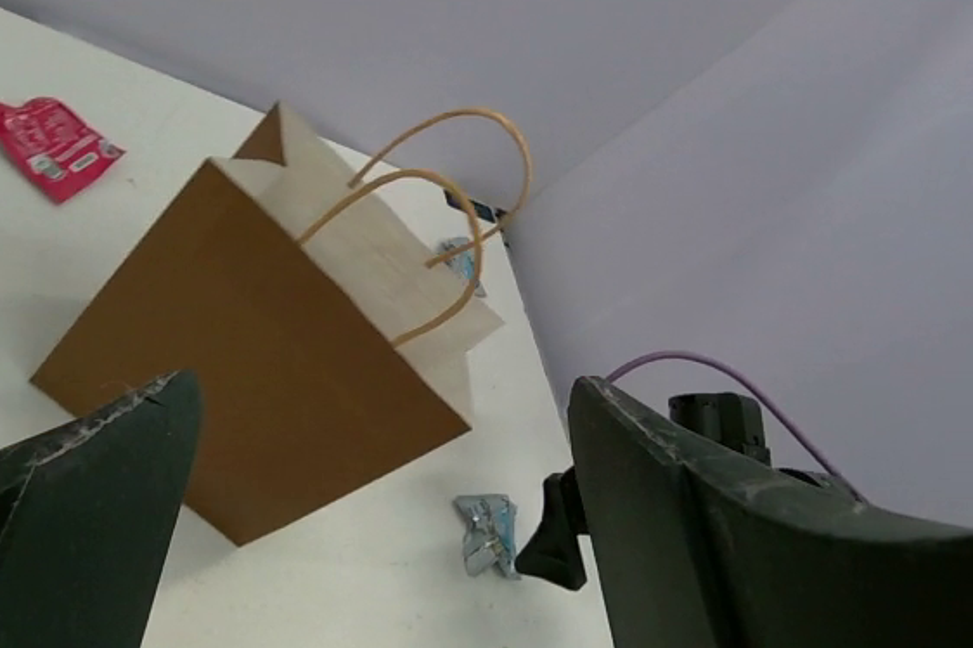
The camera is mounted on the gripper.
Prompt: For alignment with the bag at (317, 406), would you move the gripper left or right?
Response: left

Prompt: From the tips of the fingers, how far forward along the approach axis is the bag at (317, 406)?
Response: 14.2cm

